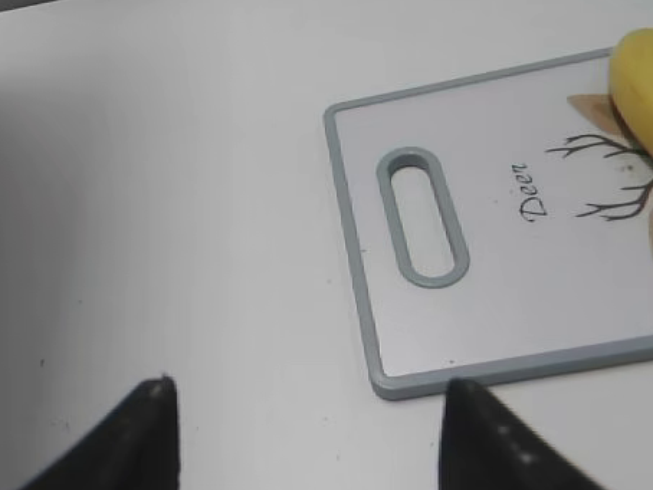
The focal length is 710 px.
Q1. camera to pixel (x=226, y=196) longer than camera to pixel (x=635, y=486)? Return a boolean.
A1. true

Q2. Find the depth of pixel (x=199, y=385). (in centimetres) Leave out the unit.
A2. 38.1

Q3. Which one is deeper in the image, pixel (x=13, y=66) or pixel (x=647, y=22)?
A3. pixel (x=13, y=66)

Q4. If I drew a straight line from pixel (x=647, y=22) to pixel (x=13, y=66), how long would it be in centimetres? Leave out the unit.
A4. 50.4

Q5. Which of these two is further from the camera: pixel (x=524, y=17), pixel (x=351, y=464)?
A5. pixel (x=524, y=17)

